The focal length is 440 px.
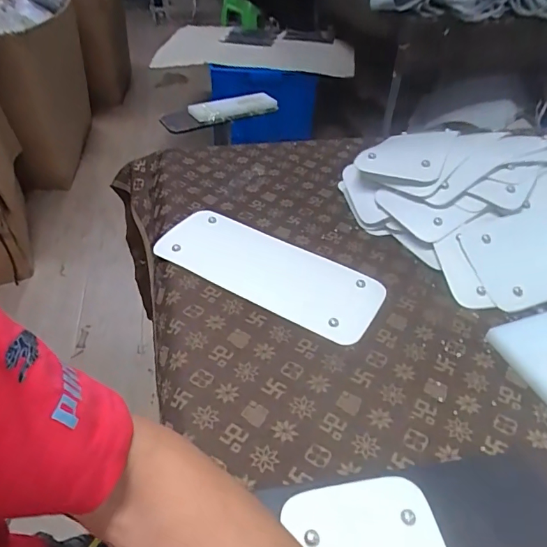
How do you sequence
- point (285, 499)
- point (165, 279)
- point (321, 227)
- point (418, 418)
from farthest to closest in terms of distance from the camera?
point (321, 227)
point (165, 279)
point (418, 418)
point (285, 499)

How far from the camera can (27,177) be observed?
1752mm

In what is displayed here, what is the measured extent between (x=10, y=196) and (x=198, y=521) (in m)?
1.625

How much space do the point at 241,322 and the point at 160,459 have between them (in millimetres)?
227

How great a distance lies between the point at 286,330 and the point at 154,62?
2.060 meters

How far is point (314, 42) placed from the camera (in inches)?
75.03

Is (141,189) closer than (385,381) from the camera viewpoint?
No

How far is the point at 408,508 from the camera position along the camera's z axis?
0.352 meters

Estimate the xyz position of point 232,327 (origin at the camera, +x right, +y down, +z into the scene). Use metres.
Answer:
(-0.046, 0.062, 0.501)

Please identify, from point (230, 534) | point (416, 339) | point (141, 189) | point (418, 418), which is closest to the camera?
point (230, 534)

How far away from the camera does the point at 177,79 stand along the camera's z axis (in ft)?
7.710

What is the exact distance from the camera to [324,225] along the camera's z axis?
647 mm

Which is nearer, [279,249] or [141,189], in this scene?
[279,249]

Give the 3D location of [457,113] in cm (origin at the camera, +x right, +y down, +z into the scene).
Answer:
(82.4, -71.8, 197.3)

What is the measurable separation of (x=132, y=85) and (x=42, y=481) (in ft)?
9.068

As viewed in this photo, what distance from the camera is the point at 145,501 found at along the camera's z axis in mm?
278

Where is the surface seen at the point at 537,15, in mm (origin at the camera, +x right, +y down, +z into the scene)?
(987, -966, 1645)

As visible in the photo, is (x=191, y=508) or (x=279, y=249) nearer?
(x=191, y=508)

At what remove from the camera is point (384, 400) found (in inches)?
17.39

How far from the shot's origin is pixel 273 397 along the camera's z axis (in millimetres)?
439

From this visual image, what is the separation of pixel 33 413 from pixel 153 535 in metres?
0.108

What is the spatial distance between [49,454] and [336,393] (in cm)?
27.6

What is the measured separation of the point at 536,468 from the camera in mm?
393
